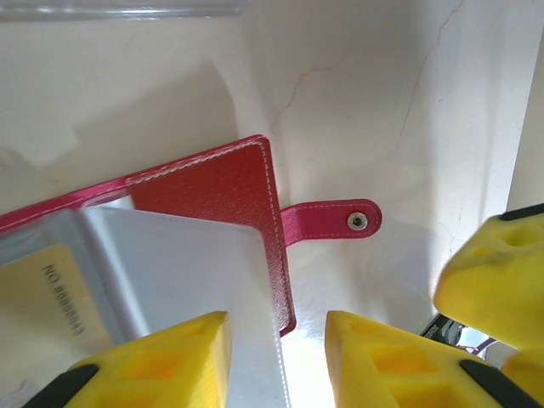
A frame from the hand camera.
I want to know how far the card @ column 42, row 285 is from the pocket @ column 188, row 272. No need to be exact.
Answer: 2 inches
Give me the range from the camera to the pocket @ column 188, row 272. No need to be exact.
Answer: 5 inches
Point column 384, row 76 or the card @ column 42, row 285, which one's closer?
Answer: The card @ column 42, row 285
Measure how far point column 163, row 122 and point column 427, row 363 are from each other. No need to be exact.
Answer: 4 inches
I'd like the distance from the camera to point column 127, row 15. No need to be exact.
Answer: 4 inches
